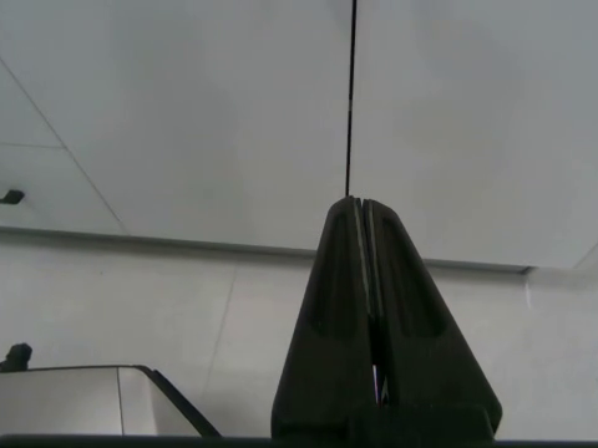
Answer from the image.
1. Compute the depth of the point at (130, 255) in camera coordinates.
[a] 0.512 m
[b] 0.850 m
b
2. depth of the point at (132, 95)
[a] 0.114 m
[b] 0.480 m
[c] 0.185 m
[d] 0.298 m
b
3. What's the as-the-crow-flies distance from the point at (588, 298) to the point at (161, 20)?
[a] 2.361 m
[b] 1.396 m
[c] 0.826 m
c
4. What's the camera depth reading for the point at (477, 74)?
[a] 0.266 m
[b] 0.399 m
b
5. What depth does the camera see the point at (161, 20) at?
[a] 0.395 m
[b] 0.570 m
a
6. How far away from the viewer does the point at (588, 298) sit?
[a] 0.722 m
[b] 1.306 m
a
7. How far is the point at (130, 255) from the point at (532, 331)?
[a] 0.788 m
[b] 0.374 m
a
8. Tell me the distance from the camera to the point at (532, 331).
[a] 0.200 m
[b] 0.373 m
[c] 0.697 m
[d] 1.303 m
c
